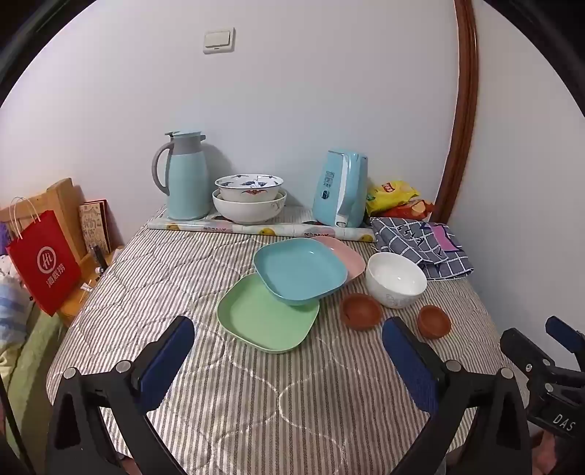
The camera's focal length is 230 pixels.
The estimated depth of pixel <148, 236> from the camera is 50 centimeters.
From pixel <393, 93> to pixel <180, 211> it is 72 centimeters.
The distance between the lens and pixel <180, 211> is 55 centimeters.
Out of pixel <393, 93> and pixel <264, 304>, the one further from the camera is pixel <393, 93>.
